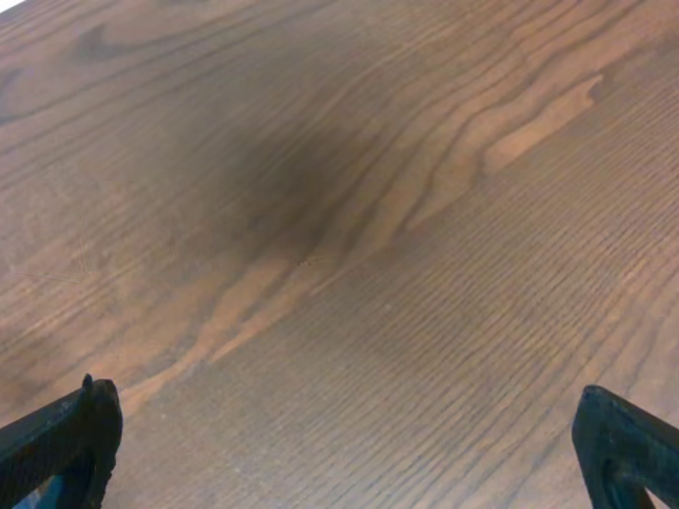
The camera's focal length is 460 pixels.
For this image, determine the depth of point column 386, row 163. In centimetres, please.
About 32.3 cm from the camera.
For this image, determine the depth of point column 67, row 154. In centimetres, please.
I'd estimate 33.7 cm.
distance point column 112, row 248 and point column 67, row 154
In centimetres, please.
That's roughly 8.6 cm.
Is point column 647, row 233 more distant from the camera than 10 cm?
yes
